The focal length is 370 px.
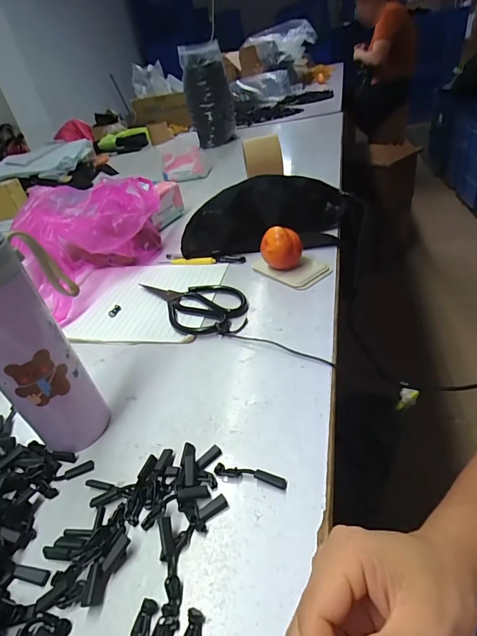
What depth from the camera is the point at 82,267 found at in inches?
24.39

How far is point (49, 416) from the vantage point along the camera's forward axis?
13.04 inches

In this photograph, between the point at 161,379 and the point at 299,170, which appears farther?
the point at 299,170

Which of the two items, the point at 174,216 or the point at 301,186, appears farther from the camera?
the point at 174,216

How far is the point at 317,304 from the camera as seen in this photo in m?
0.460

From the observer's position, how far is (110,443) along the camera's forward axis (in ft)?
1.122

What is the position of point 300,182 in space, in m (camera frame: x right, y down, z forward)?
(0.100, -0.220, 0.593)

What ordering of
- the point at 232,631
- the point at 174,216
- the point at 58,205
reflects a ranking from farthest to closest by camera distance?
the point at 174,216
the point at 58,205
the point at 232,631

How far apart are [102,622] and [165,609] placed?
1.72 inches

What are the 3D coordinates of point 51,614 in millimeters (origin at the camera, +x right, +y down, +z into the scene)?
(-122, 193, 238)

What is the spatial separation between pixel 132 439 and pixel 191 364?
10.5 centimetres

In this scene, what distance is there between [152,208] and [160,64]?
4.577ft

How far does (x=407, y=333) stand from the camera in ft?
5.172

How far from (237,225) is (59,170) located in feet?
2.703

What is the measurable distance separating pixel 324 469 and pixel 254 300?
0.251 meters

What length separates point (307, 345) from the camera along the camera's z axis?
0.396 meters

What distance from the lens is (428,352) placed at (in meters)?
1.508

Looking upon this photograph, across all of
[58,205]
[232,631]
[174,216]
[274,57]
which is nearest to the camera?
[232,631]

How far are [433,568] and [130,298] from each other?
18.46 inches

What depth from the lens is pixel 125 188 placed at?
0.599m

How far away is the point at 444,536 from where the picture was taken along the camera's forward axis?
0.200 meters

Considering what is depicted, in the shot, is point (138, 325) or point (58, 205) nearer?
point (138, 325)

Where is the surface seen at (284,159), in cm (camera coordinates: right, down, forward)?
(16.1, -55.1, 127.1)
